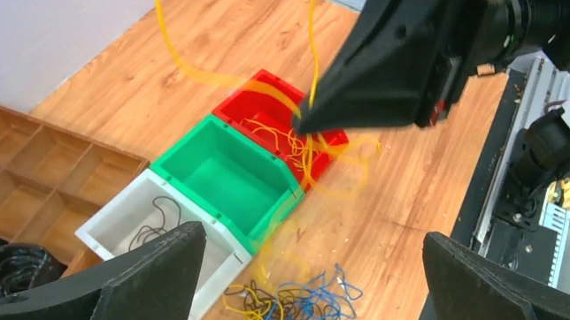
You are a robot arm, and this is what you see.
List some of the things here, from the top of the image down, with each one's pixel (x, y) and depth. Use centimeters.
red plastic bin: [245, 110]; 62.5 cm
green plastic bin: [242, 185]; 60.0 cm

